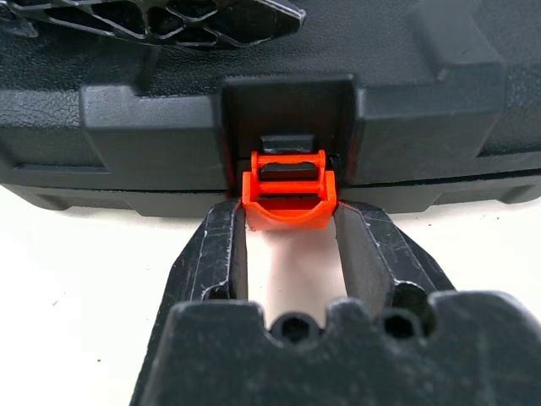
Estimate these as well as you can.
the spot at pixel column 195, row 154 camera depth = 0.095 m.
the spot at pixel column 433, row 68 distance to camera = 0.087 m.
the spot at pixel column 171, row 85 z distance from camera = 0.089 m.
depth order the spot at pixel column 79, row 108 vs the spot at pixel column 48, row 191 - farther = The spot at pixel column 48, row 191.
